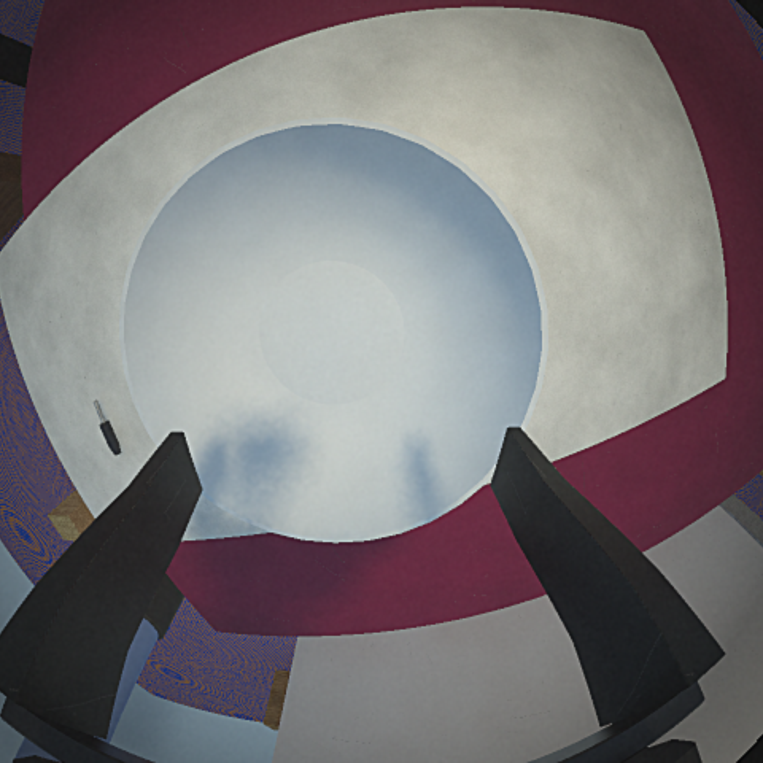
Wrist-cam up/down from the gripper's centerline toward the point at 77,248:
up
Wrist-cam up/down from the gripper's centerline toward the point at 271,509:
down
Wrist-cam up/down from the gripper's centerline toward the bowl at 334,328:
up
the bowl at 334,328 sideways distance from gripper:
5 mm left
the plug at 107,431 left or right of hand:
left
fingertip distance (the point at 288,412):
97 mm
